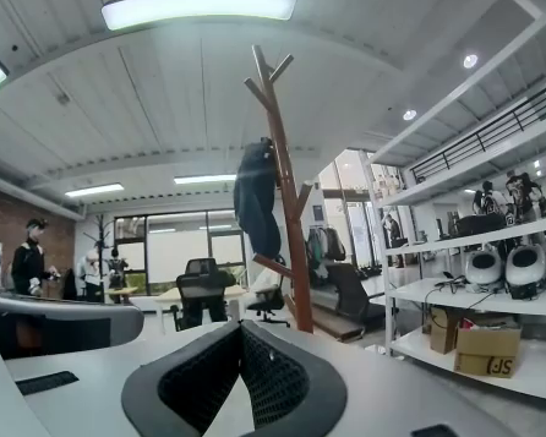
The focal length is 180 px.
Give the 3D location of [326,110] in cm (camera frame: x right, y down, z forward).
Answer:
(74.2, -143.2, 232.3)

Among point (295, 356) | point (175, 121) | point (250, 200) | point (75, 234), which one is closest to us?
point (295, 356)

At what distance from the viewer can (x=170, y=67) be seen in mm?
1304

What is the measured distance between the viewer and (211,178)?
2.867 meters

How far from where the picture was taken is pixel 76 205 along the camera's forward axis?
3.027m

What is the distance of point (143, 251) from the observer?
3.647 meters

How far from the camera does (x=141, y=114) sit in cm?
170.4

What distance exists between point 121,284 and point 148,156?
2.596 meters

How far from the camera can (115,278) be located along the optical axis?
8.993 feet

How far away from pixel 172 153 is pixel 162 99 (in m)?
1.056

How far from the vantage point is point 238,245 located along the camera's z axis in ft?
14.462

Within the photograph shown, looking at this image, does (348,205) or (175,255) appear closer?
(175,255)

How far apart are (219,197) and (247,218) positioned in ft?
13.974

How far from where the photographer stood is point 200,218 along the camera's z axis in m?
4.256

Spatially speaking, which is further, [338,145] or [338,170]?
[338,170]

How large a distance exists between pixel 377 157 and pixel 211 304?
2.092 m

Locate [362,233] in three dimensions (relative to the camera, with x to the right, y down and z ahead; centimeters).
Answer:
(242.1, 36.7, 485.8)

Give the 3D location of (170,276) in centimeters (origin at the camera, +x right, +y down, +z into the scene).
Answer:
(-239.9, 136.6, 381.5)

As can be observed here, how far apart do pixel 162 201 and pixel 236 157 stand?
2428 mm

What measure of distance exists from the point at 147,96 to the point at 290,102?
5.366 ft

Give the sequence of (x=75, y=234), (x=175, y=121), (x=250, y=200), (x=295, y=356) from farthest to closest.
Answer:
(x=75, y=234) > (x=175, y=121) > (x=250, y=200) > (x=295, y=356)

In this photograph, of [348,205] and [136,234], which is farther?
[348,205]

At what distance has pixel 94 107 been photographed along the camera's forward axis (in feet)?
4.332
